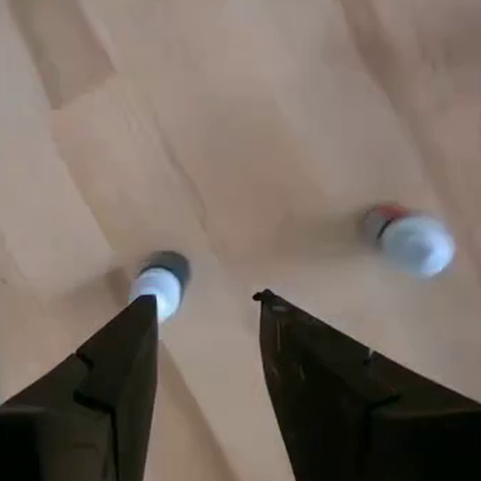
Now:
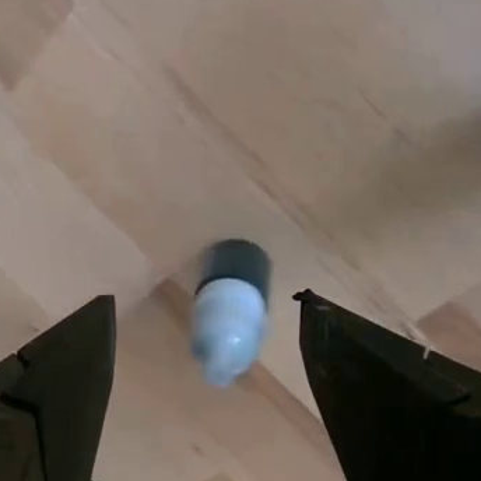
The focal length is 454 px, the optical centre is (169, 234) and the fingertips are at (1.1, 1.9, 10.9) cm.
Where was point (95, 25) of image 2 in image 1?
[125, 92]
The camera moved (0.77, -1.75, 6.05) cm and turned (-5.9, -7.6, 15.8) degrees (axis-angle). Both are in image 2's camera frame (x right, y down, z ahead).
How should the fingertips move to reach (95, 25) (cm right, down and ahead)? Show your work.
In image 1: (125, 92)
Lens distortion: small
Corrected for the turn = (125, 92) rotated by (5.9, 7.6, -15.8) degrees = (140, 51)
Shift in x = 140 - 95 = 45 px
Pixels from centre = 140 - 169 = -29 px
Depth = (focal length * move right - pixels from centre * move ahead) / shift = (454 * 0.77 - (-29) * 6.05) / 45 = (349.58 - (-175.45)) / 45 = 525.03 / 45 = 11.7 cm
Right of the camera = (x - centre x) * depth / focal length = (95 - 169) * 11.7 / 454 = -1.9 cm
Down from the camera = (y - centre y) * depth / focal length = (25 - 234) * 11.7 / 454 = -5.4 cm
From the fingertips = (right, down, depth) - fingertips = (-1.9, -5.4, 11.7) - (1.1, 1.9, 10.9) = (-3.0, -7.3, 0.8) cm
Would closing now pinch that exact spot? no
